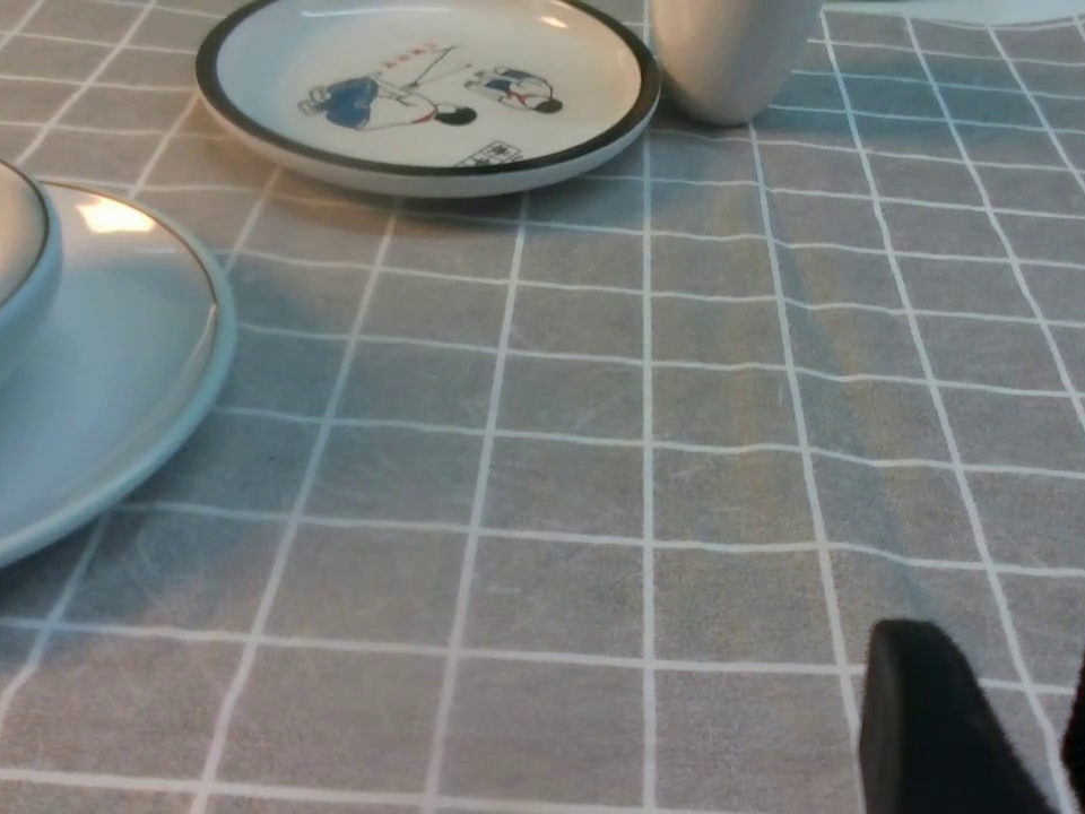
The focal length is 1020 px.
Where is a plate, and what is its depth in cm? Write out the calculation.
Position in the image: (404, 97)
Edges: (204, 98), (658, 98)
Size in the image = 658 - 204 = 454 px
Actual size ≈ 18.0 cm
Distance = focal length · actual size / size in the image = 1020 · 18.0 / 454 = 40.4 cm
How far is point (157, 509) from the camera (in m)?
0.275
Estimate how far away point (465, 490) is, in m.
0.290
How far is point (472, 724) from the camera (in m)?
0.238
